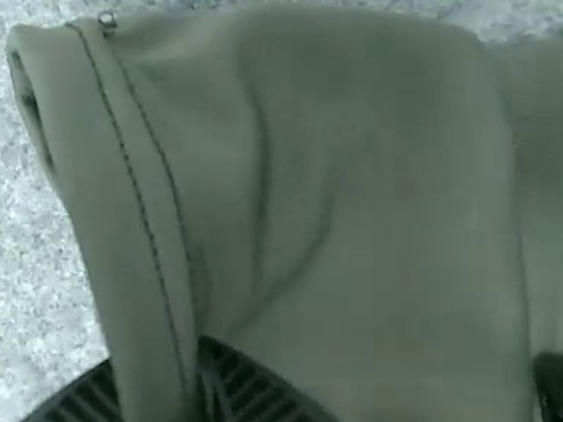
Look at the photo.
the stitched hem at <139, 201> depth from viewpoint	109 mm
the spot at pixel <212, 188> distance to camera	138 mm
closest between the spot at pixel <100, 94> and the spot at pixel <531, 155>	the spot at pixel <100, 94>
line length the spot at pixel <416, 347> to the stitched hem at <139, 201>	91 mm
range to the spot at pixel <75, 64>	112 mm
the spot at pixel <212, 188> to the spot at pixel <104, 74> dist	36 mm
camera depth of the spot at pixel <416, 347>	169 mm
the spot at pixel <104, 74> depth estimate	113 mm
